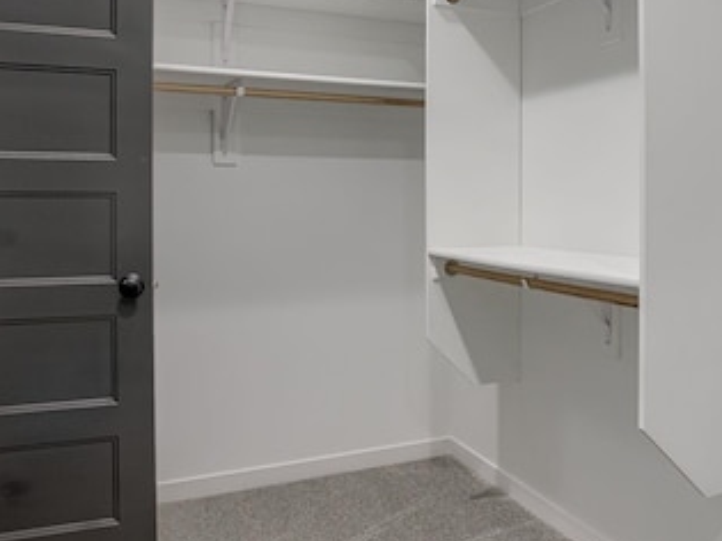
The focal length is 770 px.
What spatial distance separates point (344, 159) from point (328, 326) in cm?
73

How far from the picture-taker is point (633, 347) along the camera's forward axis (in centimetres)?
229

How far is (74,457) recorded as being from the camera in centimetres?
248

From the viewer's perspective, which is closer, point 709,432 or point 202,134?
point 709,432

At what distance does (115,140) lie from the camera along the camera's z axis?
2.42 metres

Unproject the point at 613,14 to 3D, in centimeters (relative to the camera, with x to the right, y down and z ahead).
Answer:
(78, -80, 225)

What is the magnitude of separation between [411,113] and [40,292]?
172 cm

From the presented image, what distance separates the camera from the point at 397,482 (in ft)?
10.8

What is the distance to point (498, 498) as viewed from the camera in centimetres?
305

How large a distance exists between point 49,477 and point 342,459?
1.31 m

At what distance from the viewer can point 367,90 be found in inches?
123

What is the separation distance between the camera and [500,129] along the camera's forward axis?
9.07 ft

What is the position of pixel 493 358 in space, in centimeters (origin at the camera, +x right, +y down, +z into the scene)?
(51, 33, 288)

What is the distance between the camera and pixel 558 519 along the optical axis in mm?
2729

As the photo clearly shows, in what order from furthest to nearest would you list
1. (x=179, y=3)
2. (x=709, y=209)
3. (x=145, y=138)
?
(x=179, y=3), (x=145, y=138), (x=709, y=209)

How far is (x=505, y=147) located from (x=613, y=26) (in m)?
0.64

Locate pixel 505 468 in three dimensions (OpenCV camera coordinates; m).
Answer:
(0.59, 0.80, 3.10)

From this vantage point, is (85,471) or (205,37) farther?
(205,37)

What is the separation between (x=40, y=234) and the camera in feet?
7.86

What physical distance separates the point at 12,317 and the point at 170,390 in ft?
3.04

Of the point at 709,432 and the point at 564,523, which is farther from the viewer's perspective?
the point at 564,523

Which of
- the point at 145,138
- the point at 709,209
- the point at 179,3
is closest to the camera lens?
the point at 709,209

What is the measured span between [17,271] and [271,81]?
3.65ft
